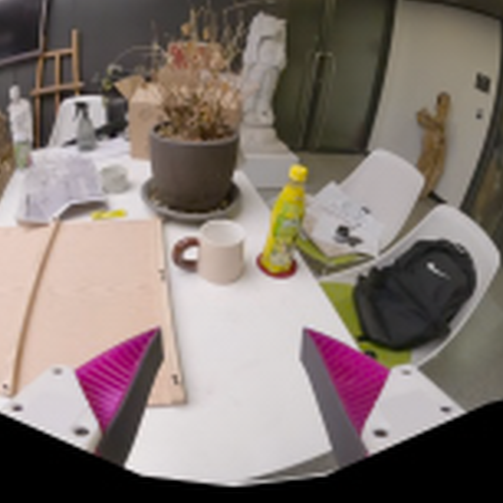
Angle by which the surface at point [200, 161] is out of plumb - 1°
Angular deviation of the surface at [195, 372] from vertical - 90°
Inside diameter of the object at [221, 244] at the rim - 7.8 cm
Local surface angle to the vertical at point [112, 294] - 89°
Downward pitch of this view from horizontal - 40°
